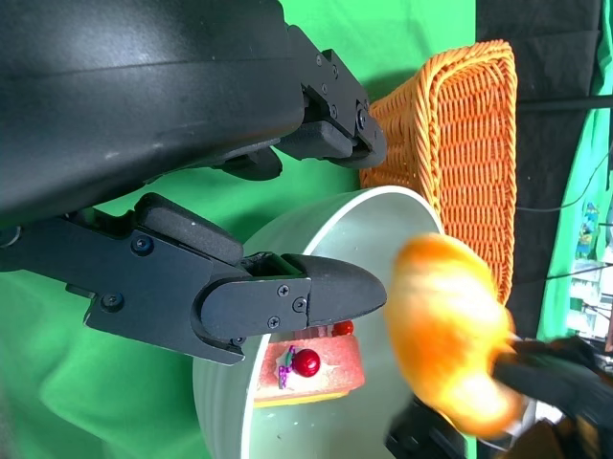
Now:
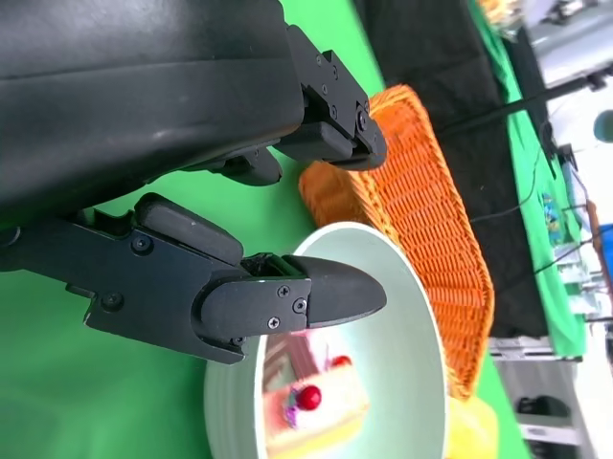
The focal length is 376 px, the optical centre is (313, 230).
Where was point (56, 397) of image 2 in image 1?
[49, 284]
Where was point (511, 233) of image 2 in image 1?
[540, 233]
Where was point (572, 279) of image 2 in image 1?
[580, 295]
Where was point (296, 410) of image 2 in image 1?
[290, 372]
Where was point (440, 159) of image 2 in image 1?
[511, 138]
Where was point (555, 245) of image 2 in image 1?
[578, 258]
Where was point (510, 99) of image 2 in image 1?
[600, 91]
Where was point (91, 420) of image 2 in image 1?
[80, 315]
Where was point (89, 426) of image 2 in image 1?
[77, 321]
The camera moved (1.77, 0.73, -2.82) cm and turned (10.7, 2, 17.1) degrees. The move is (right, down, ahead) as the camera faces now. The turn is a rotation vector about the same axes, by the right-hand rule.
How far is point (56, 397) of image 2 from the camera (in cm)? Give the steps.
Same point in image 1: (49, 284)
Lens distortion: small
Without the rotation = (49, 284) rotated by (-10.7, -2, -17.1) degrees = (52, 446)
Parallax in y = 446 − 397 = 49 px
Pixels from centre = 446 − 230 = 216 px
Depth = (focal length × move down − pixels from centre × move ahead) ÷ parallax = (376 × 0.73 − 216 × (-2.82)) ÷ 49 = (274.48 − (-609.12)) ÷ 49 = 883.6 ÷ 49 = 18.0 cm
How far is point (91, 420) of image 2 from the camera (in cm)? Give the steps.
Same point in image 1: (80, 315)
Lens distortion: small
Without the rotation = (80, 315) rotated by (-10.7, -2, -17.1) degrees = (92, 471)
Parallax in y = 471 − 420 = 51 px
Pixels from centre = 471 − 230 = 241 px
Depth = (focal length × move down − pixels from centre × move ahead) ÷ parallax = (376 × 0.73 − 241 × (-2.82)) ÷ 51 = (274.48 − (-679.62)) ÷ 51 = 954.1 ÷ 51 = 18.7 cm
